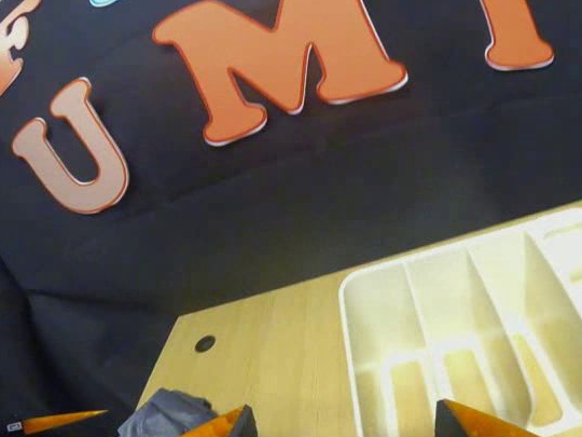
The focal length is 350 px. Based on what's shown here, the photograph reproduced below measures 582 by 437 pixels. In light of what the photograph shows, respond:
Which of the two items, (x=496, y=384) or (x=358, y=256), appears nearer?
(x=496, y=384)

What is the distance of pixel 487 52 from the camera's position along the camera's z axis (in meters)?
0.461

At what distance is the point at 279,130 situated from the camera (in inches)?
23.10

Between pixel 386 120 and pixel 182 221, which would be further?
pixel 182 221

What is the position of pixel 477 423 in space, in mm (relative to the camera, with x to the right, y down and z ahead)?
(70, 85, 94)

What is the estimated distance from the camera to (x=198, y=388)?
605 mm

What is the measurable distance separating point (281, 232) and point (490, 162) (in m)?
0.443

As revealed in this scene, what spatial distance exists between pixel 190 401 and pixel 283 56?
701mm

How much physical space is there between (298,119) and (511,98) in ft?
1.263

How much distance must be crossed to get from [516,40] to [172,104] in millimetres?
618

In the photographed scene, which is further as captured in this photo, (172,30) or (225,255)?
(225,255)

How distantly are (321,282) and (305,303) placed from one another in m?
0.076

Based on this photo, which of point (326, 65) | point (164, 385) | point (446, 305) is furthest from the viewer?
point (164, 385)

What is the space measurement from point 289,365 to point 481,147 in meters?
0.573

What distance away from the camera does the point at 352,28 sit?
475 millimetres

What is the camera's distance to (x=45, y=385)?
26.26 inches

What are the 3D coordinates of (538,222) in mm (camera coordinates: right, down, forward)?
(301, -7, 348)

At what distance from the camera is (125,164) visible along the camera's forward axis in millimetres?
640

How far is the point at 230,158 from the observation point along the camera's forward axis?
62.3 cm

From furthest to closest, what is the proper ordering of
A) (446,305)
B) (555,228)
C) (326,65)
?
(326,65) → (446,305) → (555,228)

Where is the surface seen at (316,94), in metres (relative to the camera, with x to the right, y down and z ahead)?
(0.036, -0.236, 0.545)

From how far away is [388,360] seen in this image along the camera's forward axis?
45.7cm

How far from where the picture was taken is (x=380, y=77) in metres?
0.515
